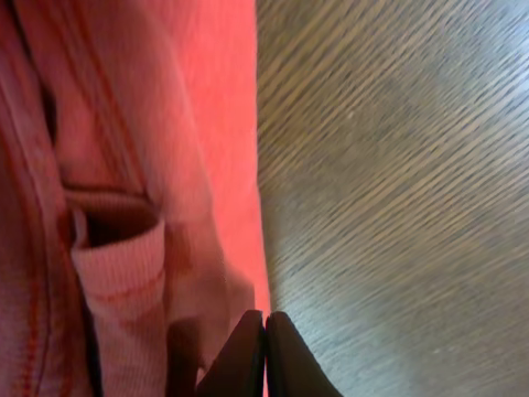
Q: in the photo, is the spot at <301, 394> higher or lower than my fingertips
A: lower
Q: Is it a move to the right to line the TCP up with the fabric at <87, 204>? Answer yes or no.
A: no
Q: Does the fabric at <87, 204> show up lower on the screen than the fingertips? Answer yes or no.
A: no
